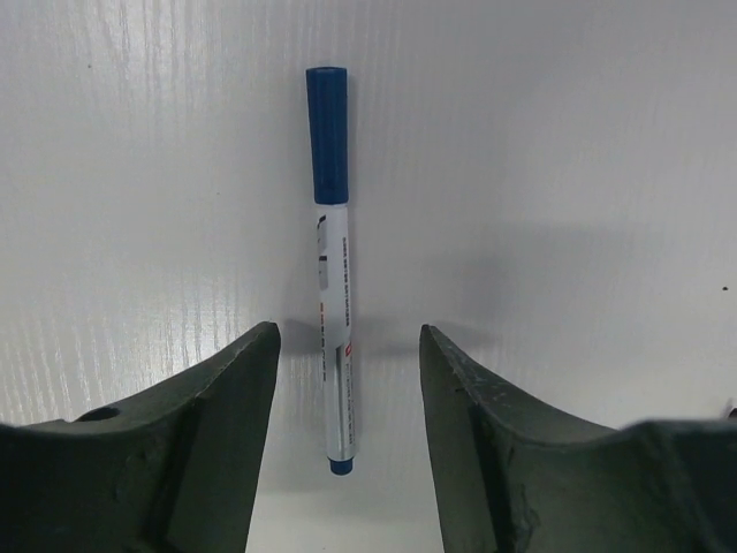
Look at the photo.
Prompt: Report the distance the blue cap at pixel [326, 81] lies ahead of the fingertips along the gripper's heading.
Options: 2.5 cm | 4.7 cm
Response: 4.7 cm

